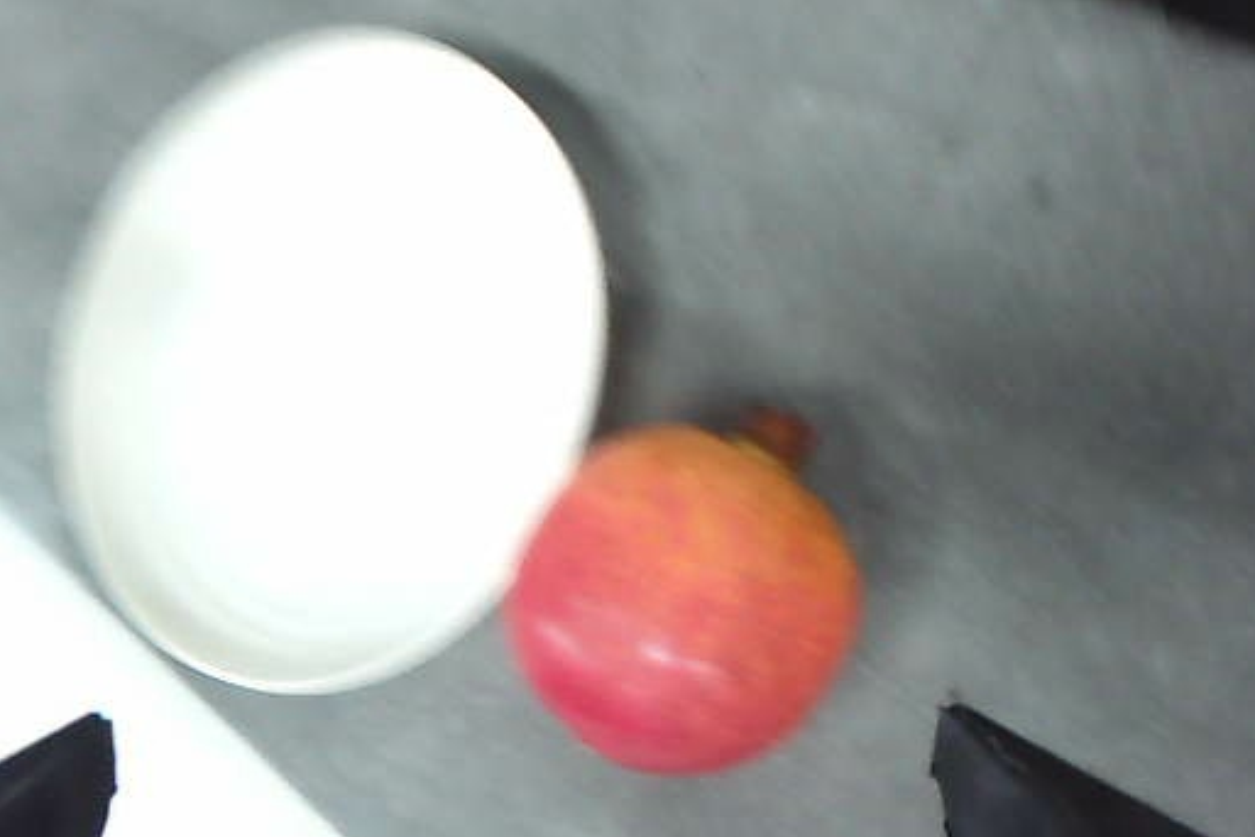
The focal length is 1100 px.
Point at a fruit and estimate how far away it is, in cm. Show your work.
Location: (681, 613)
Endpoints: (626, 433), (738, 762)
Apparent span = √((738 - 626)² + (762 - 433)²) = 348 px
Real span ≈ 7.5 cm
Depth = focal length · real span / apparent span = 1100 · 7.5 / 348 = 23.7 cm
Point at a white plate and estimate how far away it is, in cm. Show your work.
Location: (333, 348)
Endpoints: (160, 644), (488, 73)
Apparent span = √((488 - 160)² + (644 - 73)²) = 659 px
Real span ≈ 20.3 cm
Depth = focal length · real span / apparent span = 1100 · 20.3 / 659 = 33.9 cm
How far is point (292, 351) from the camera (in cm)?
37.0
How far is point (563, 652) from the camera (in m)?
0.239
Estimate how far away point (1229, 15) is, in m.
0.245
